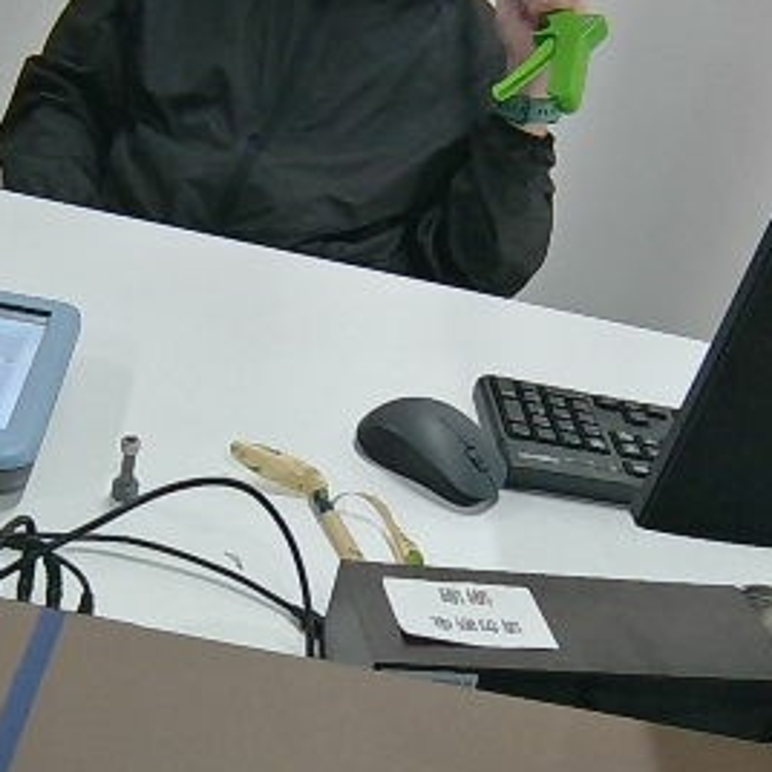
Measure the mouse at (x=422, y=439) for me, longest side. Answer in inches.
3.9

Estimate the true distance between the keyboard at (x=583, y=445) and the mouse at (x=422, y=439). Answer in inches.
5.2

